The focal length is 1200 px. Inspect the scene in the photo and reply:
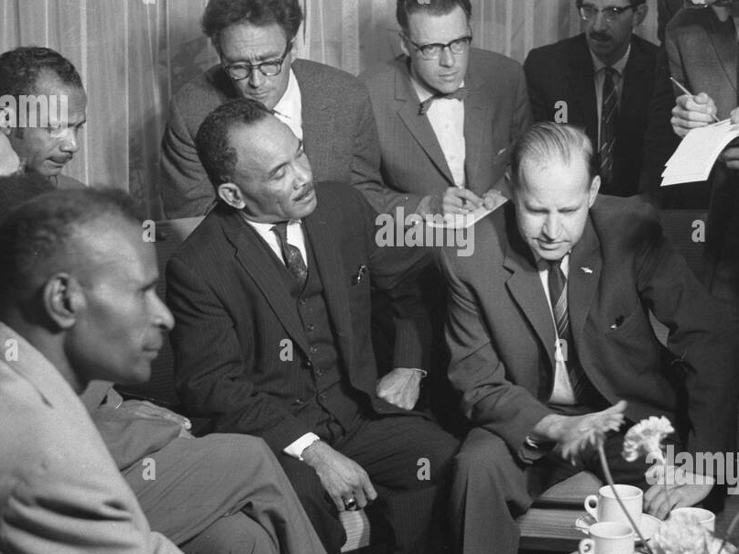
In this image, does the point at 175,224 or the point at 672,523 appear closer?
the point at 672,523

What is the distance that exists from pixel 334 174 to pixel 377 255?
420mm

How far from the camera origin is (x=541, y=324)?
291 centimetres

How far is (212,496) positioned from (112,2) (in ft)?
7.46

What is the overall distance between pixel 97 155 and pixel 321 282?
1645mm

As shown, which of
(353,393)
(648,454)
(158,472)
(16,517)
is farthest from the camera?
(353,393)

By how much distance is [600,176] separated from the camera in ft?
12.1

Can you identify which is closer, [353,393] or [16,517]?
[16,517]

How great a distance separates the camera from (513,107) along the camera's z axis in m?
3.76

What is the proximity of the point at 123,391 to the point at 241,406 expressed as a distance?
479 mm

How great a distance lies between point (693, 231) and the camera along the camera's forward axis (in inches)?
130

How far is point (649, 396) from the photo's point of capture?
2904 mm

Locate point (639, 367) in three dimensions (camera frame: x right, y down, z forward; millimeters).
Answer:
(661, 222, 2908)

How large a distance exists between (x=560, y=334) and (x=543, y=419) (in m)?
0.26

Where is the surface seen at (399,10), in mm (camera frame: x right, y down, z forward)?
(92, -807, 3631)

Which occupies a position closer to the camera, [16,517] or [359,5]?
[16,517]

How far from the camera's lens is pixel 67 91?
124 inches

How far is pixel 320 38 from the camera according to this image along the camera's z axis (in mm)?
4265

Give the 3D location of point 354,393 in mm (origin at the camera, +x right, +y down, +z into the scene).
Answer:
(-37, 296, 3056)

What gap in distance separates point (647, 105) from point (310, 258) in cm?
132

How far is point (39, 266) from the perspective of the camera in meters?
1.78

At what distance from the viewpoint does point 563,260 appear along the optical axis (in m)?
2.94

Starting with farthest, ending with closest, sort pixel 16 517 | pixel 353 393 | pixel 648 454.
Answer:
pixel 353 393, pixel 648 454, pixel 16 517
